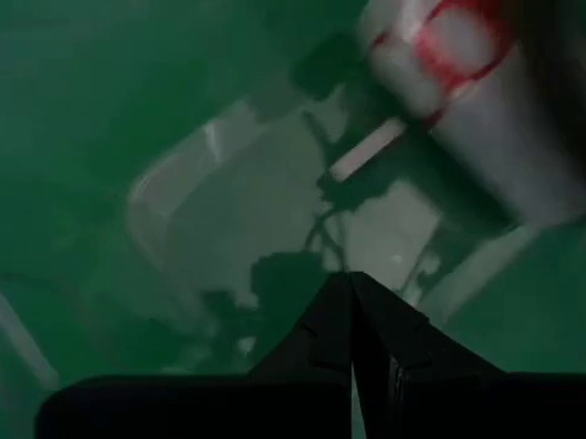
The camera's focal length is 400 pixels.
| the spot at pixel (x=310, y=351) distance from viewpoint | 6.4 centimetres |
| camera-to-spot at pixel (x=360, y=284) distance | 9.4 centimetres |
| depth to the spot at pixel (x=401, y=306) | 8.2 centimetres |
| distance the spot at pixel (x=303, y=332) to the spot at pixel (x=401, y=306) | 2.3 centimetres |
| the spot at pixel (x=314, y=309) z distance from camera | 8.1 centimetres |
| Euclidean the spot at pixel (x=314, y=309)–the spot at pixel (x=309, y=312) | 0.2 centimetres |
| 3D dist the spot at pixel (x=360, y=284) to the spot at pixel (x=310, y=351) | 3.4 centimetres |
